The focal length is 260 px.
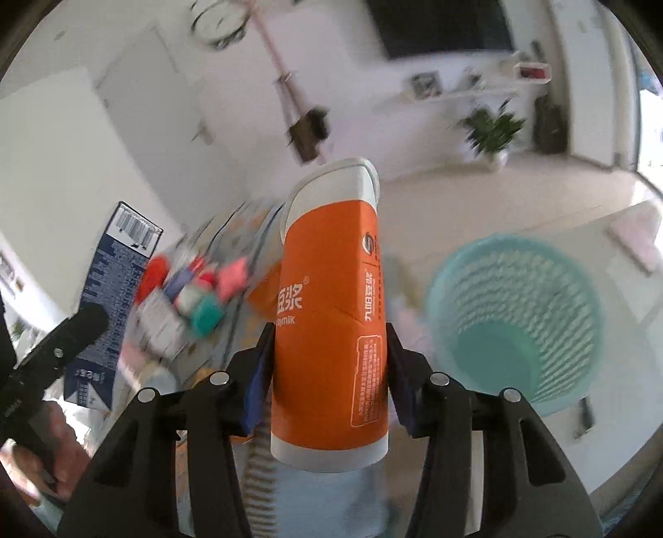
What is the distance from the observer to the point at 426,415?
6.6 centimetres

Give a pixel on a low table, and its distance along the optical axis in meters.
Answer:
[245,232], 0.426 meters

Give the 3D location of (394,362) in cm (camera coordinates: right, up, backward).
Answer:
(2.4, -3.6, -9.2)

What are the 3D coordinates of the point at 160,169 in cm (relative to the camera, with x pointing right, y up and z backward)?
(-151.5, 88.5, -177.1)

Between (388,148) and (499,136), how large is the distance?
82.3 centimetres

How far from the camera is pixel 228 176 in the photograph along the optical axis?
1871 mm

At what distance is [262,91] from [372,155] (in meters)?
0.93

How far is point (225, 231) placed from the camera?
460 millimetres

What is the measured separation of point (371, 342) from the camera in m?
0.09

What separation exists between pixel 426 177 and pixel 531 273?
1.62 metres

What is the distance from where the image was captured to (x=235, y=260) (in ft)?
1.25

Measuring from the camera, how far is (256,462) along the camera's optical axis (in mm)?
167

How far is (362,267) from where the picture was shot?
101mm

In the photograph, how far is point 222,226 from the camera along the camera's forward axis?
483 mm

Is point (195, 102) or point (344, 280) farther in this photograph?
point (195, 102)

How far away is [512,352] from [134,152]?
8.990 ft

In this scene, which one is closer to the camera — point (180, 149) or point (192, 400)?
point (192, 400)

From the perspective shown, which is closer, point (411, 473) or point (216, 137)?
point (411, 473)
